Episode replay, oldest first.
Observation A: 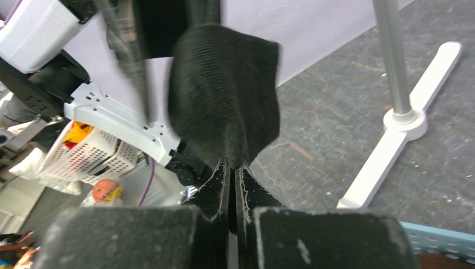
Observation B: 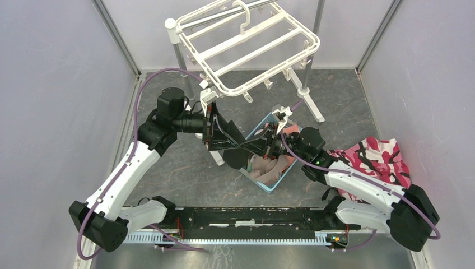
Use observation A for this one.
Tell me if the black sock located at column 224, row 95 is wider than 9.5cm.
no
